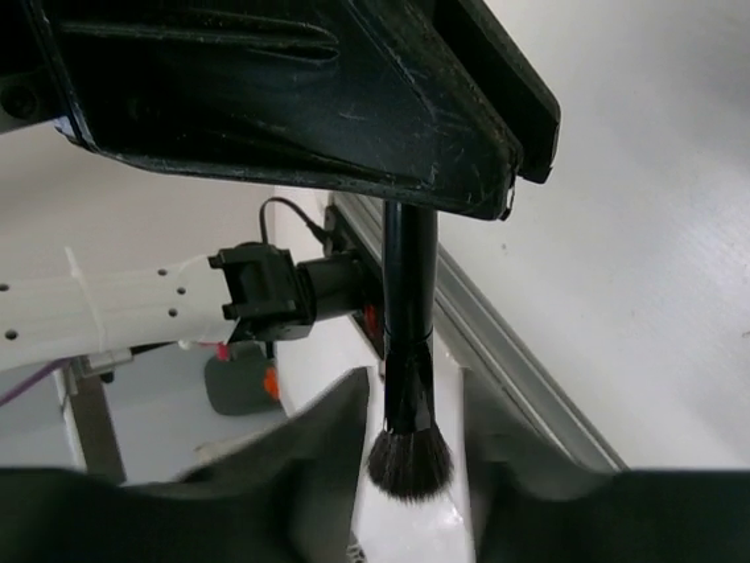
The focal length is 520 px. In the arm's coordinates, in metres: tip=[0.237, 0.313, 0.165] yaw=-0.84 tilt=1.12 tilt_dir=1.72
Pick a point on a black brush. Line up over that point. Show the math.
Black brush: pixel (409, 317)
Going straight down, the gripper lands at: (719, 299)
Gap right in the picture ≈ 0.021 m, ignoring height (the point only appears left of the landing spot because of the viewpoint)
Gap up in the picture ≈ 0.028 m, ignoring height (the point only appears below the landing spot because of the viewpoint)
Picture right, in the arm's axes = (cos(yaw), sin(yaw)) = (cos(-0.84), sin(-0.84)) = (0.667, -0.745)
Picture up, in the arm's axes = (-sin(yaw), cos(yaw)) = (0.745, 0.667)
Move = gap right × picture right + gap up × picture up = 0.021 × (0.667, -0.745) + 0.028 × (0.745, 0.667) = (0.035, 0.003) m
New position = tip + move = (0.237, 0.313) + (0.035, 0.003) = (0.272, 0.316) m
Length of the move = √(0.035² + 0.003²) = 0.035 m
Lined up already (within 0.02 m)? 0.035 ≥ 0.02, so no
